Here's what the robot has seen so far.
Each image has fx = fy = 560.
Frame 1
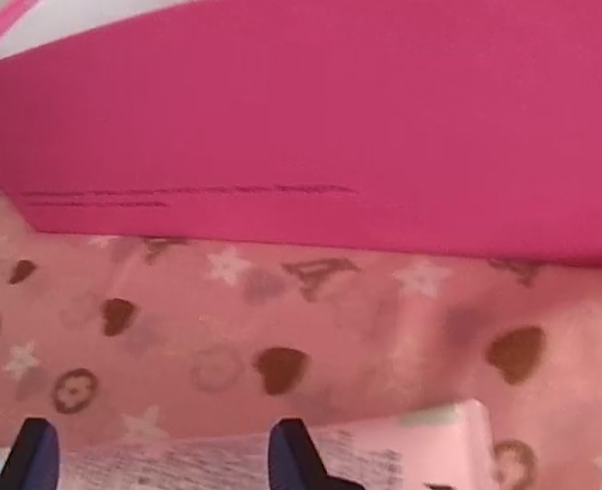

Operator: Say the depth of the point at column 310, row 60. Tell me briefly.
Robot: Maybe 0.150 m.
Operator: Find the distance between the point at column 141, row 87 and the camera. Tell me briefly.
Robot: It's about 0.175 m away.
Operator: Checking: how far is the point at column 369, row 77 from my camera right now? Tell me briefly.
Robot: It's roughly 0.149 m from the lens.
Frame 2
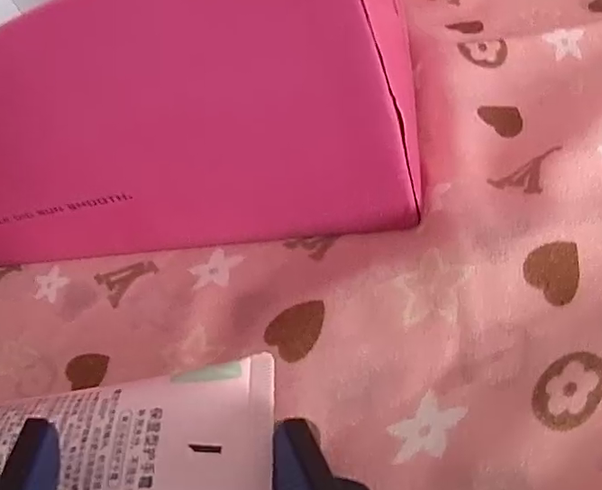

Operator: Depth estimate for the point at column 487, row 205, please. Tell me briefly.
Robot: 0.166 m, roughly.
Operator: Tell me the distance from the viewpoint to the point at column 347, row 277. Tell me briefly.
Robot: 0.166 m from the camera.
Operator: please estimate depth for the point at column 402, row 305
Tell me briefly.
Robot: About 0.153 m.
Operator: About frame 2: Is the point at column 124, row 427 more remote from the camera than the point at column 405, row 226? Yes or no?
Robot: no
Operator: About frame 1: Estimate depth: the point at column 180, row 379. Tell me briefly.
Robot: That's 0.188 m.
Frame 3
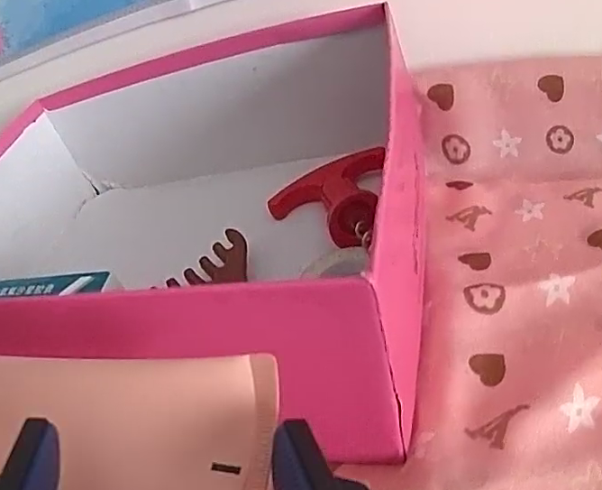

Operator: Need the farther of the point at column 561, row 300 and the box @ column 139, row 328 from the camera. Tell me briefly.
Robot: It's the point at column 561, row 300.
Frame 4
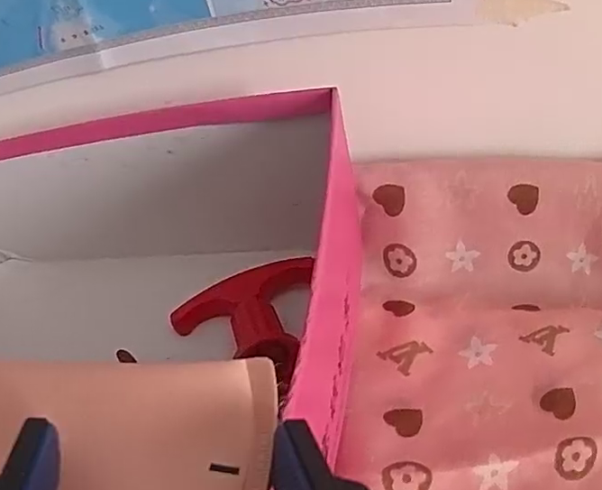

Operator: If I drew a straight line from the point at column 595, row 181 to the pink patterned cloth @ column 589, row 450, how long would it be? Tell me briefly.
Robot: Roughly 0.150 m in a straight line.
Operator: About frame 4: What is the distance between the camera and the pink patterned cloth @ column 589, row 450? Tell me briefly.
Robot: Maybe 0.211 m.
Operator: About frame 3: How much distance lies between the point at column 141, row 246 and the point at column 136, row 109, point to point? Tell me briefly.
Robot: They're about 0.108 m apart.
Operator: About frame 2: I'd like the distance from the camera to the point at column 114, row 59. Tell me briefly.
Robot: 0.138 m, roughly.
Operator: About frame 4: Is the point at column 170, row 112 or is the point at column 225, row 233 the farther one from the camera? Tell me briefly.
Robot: It would be the point at column 225, row 233.
